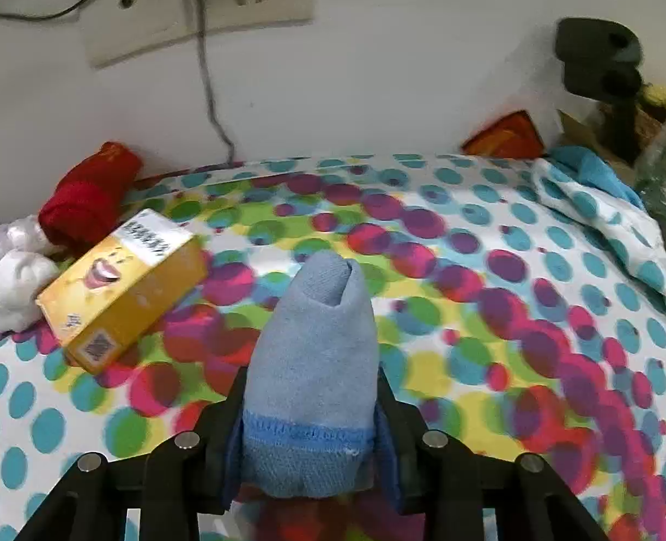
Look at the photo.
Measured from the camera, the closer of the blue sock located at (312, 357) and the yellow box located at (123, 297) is the blue sock.
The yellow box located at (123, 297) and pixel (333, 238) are 11.9 cm apart.
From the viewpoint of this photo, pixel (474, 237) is 19.9 cm away.
